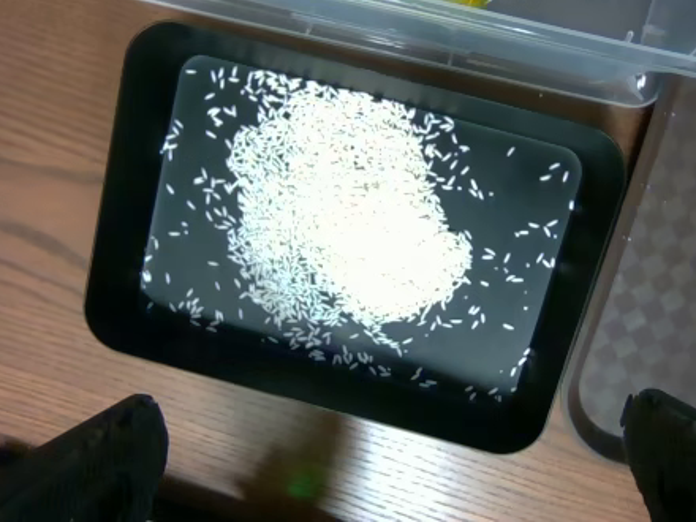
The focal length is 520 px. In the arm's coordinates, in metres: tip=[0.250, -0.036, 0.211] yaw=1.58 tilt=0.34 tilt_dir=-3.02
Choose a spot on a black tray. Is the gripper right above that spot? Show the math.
Black tray: at (492, 424)
Going straight down, the gripper lands at: (402, 249)
Error right in the picture: about 0.056 m
Error up in the picture: about -0.108 m
Picture right, in the arm's axes = (cos(yaw), sin(yaw)) = (cos(1.58), sin(1.58)) = (-0.009, 1.000)
Picture up, in the arm's axes = (-sin(yaw), cos(yaw)) = (-1.000, -0.009)
Move = error right * picture right + error up * picture up = 0.056 * (-0.009, 1.000) + (-0.108) * (-1.000, -0.009) = (0.107, 0.057) m
Goal = tip + move = (0.250, -0.036) + (0.107, 0.057) = (0.357, 0.021) m
Distance to move = sqrt(0.107^2 + 0.057^2) = 0.121 m
Lined up (within 0.02 m)? 0.121 >= 0.02, so no
